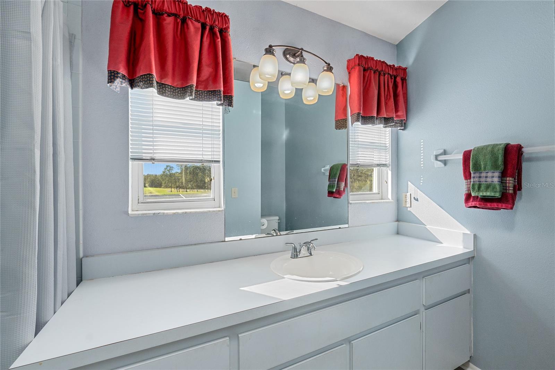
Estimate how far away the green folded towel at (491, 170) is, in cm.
152.8
